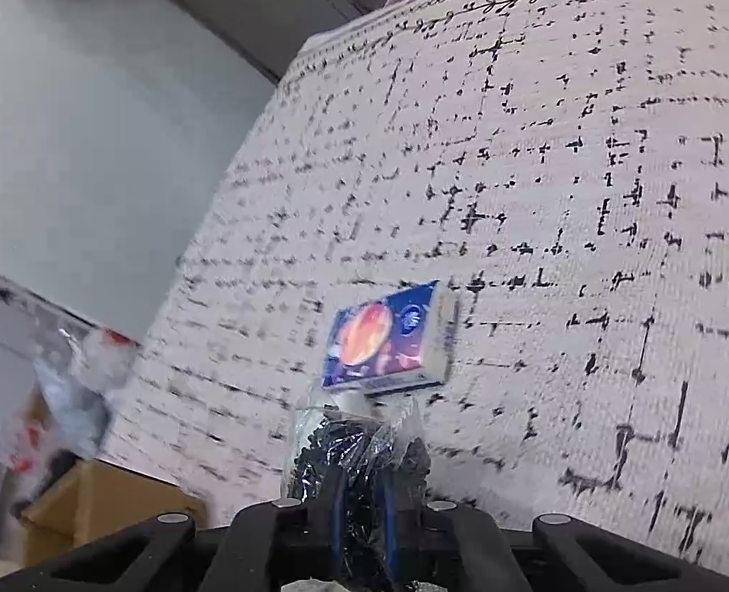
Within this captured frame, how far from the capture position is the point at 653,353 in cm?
17.5

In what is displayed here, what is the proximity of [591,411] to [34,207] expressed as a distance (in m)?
1.407

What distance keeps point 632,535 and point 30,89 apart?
1517mm

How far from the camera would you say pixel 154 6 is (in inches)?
51.05

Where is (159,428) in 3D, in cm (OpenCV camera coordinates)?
(-17.7, 11.1, 42.0)

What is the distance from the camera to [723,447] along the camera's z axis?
0.141 m

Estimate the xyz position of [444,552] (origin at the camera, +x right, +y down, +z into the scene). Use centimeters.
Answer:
(1.4, 4.5, 8.5)

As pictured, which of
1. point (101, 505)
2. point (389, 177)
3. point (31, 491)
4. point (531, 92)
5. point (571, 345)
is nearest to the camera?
point (571, 345)

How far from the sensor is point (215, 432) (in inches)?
14.47

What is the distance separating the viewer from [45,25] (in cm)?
109.9

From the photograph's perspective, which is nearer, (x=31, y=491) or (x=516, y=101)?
(x=516, y=101)

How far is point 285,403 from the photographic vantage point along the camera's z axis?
0.325 metres

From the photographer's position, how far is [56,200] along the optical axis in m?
1.212

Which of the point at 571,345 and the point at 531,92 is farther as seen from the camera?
the point at 531,92

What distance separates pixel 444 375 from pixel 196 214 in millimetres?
1365

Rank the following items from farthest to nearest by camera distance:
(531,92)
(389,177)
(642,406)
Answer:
(389,177) → (531,92) → (642,406)

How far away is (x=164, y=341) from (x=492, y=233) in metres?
0.338

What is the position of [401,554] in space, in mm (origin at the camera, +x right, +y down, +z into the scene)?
(7, 47, 89)

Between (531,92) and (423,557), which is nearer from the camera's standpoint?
(423,557)

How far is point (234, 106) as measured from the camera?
59.77 inches

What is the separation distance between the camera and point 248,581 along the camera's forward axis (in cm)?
6.5

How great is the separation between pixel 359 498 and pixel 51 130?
143.4 cm

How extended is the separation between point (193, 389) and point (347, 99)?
0.931 feet
